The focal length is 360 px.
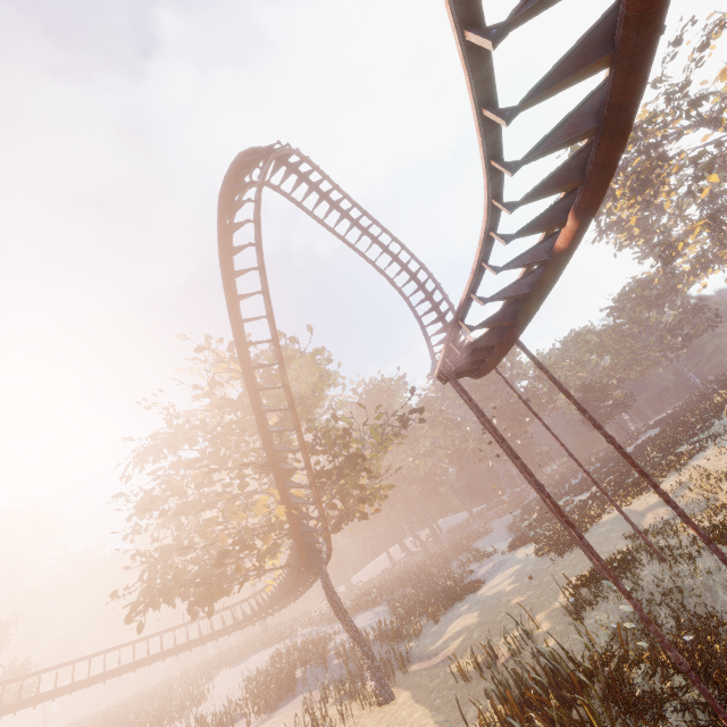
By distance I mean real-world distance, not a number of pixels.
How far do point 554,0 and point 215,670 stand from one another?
53.8 meters

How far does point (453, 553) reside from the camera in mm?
46500

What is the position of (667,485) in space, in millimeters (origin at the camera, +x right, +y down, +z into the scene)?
(18378, 7385, 21984)

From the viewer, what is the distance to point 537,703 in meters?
9.13

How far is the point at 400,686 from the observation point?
1723 centimetres

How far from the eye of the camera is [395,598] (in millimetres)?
39656

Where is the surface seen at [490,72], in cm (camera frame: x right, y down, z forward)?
(128, -295, 369)

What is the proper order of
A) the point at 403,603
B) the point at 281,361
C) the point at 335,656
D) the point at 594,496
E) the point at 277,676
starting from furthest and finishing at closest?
the point at 403,603 > the point at 594,496 > the point at 335,656 > the point at 277,676 > the point at 281,361

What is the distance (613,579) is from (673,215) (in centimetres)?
6882

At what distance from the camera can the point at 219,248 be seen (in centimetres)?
1346

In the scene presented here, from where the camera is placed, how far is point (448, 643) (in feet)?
65.1

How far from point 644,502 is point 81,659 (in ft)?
129

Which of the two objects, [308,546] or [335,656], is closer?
[308,546]

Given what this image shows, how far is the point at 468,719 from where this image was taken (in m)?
12.0

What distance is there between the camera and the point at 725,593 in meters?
10.8

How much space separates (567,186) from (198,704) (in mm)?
40455

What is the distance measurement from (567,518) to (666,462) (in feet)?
75.3

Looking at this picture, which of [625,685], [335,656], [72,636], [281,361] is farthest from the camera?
[72,636]

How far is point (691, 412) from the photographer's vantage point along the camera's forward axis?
34781mm

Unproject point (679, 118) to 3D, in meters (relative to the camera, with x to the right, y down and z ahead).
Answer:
(25.84, -19.99, 29.69)

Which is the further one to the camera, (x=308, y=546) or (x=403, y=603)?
(x=403, y=603)

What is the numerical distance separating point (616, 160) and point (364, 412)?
65.4m

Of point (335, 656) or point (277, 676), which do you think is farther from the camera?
point (335, 656)
